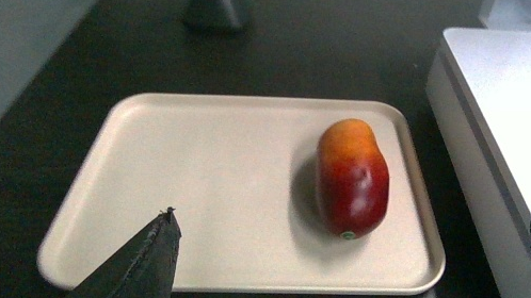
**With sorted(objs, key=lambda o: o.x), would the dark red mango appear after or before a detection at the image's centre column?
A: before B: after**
B: after

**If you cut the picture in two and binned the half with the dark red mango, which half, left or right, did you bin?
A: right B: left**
A: right

